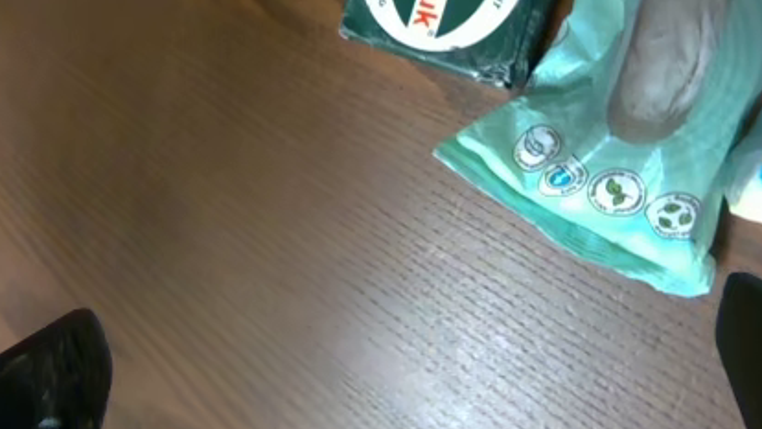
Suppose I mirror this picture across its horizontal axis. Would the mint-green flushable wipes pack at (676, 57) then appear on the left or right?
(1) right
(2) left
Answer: (1) right
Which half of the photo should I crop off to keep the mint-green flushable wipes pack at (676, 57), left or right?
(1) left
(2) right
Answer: (1) left
